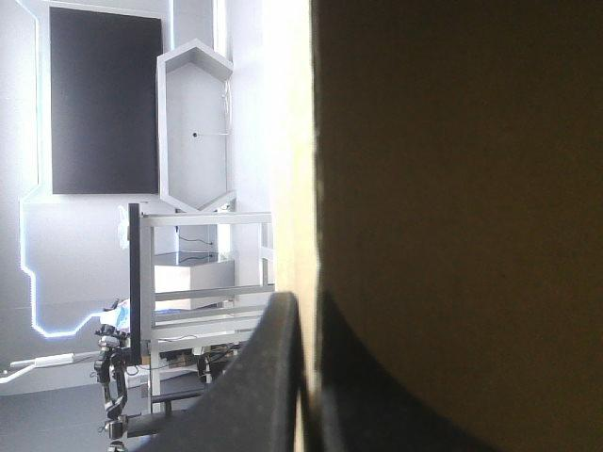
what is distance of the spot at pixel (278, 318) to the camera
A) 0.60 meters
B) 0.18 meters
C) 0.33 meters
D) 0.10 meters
D) 0.10 meters
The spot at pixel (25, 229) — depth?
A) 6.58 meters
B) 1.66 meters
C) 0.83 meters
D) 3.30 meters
D) 3.30 meters
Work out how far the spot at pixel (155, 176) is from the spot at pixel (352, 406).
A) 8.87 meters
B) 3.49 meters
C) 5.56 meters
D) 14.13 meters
B) 3.49 meters
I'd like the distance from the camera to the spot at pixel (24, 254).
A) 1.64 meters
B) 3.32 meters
B) 3.32 meters
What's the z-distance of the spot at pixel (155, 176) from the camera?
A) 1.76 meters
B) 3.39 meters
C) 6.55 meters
B) 3.39 meters
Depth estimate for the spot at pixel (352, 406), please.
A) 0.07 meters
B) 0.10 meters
A) 0.07 meters
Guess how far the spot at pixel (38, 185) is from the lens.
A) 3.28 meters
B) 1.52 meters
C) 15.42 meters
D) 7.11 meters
A) 3.28 meters
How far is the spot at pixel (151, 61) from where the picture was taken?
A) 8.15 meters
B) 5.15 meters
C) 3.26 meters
C) 3.26 meters
